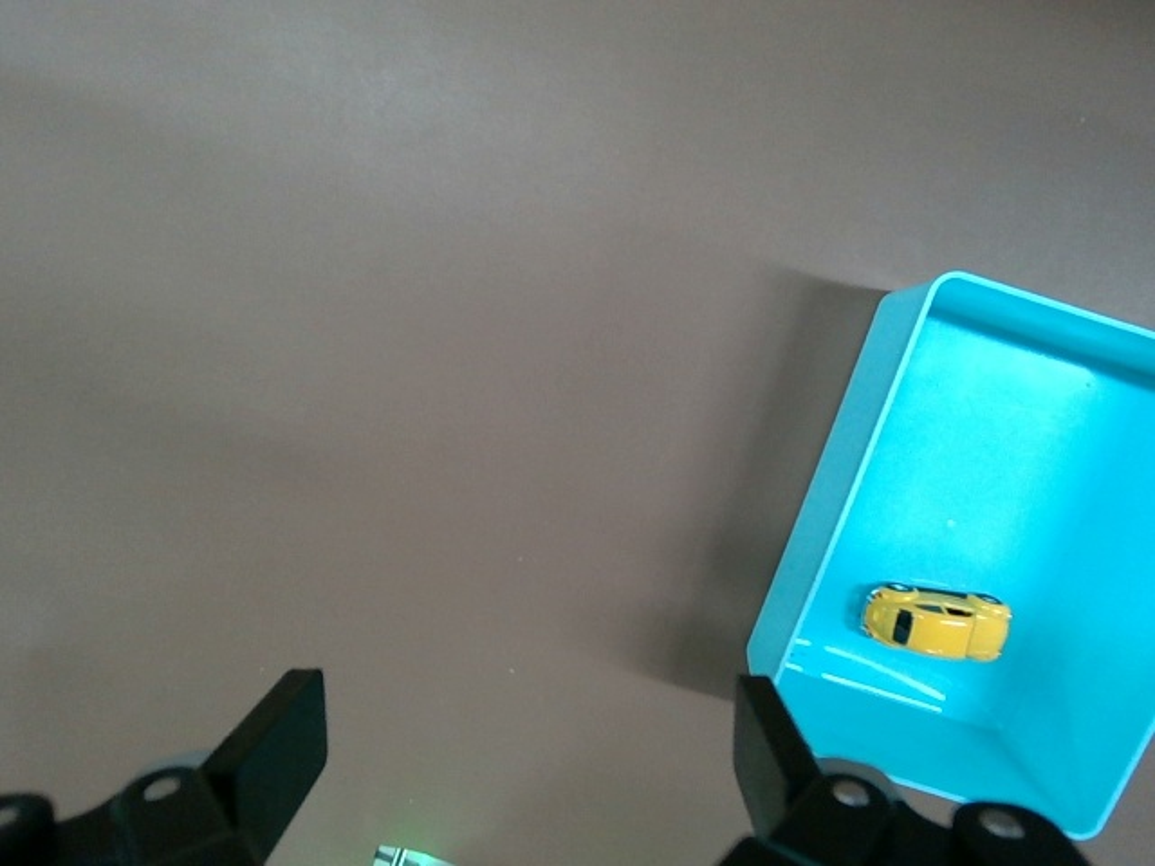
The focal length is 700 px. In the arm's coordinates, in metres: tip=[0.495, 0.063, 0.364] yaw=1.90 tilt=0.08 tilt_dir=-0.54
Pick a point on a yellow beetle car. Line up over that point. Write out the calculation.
Yellow beetle car: pixel (941, 623)
Where the gripper would land: (592, 432)
Gap right in the picture ≈ 0.252 m
Gap up in the picture ≈ -0.134 m
Picture right, in the arm's axes = (cos(yaw), sin(yaw)) = (cos(1.90), sin(1.90)) = (-0.323, 0.946)
Picture up, in the arm's axes = (-sin(yaw), cos(yaw)) = (-0.946, -0.323)
Move = gap right × picture right + gap up × picture up = 0.252 × (-0.323, 0.946) + (-0.134) × (-0.946, -0.323) = (0.045, 0.282) m
Goal = tip + move = (0.495, 0.063) + (0.045, 0.282) = (0.540, 0.345) m
Length of the move = √(0.045² + 0.282²) = 0.286 m
Lined up already (within 0.02 m)? 0.286 ≥ 0.02, so no
